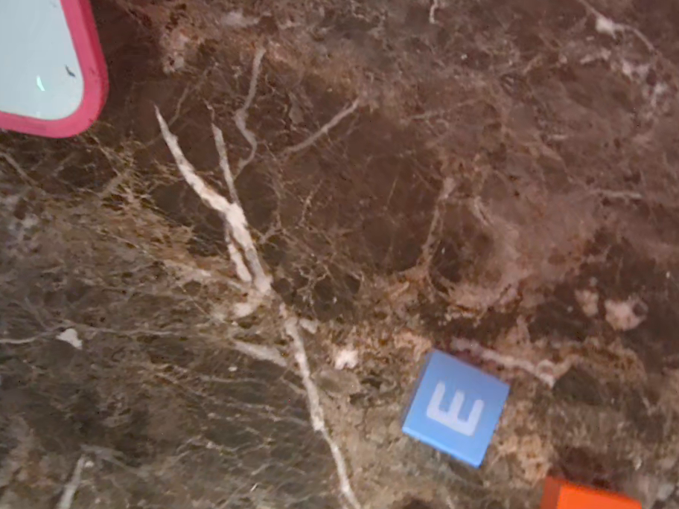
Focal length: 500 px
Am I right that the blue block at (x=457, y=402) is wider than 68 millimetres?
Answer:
no
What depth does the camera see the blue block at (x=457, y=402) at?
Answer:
176 millimetres
